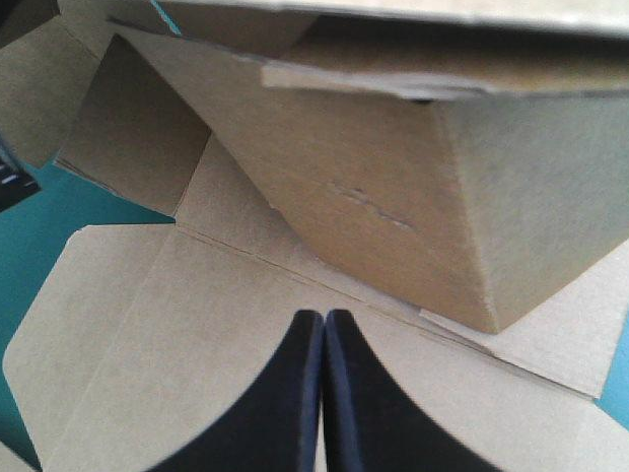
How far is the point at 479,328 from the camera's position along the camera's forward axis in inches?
9.38

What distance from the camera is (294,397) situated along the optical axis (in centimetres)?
8.2

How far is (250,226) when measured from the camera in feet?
1.09

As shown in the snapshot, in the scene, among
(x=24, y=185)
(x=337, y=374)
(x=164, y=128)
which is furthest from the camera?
(x=164, y=128)

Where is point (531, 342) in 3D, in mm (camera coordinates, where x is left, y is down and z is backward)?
(-99, 49, -234)

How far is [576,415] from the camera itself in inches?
8.81

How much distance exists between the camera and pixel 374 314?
10.83 inches

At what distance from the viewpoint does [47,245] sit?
1.340ft

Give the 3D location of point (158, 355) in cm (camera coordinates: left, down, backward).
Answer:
(10.5, 8.1, -34.5)

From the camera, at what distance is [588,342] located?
225 millimetres

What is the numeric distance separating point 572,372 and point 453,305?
0.204 feet

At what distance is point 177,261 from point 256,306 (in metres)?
0.07

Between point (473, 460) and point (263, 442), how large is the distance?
0.03 metres

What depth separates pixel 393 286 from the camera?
0.808 ft

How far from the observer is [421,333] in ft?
0.86

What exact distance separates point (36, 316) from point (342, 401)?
1.281 ft

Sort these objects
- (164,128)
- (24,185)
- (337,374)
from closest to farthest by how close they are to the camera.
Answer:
(337,374)
(24,185)
(164,128)

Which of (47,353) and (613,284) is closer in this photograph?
(613,284)

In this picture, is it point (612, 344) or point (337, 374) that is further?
point (612, 344)

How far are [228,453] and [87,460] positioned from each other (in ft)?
1.12

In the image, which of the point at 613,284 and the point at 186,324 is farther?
the point at 186,324

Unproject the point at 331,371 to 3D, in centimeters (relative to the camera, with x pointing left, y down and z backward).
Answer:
(-0.3, 2.5, -9.5)

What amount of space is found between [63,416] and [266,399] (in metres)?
0.35
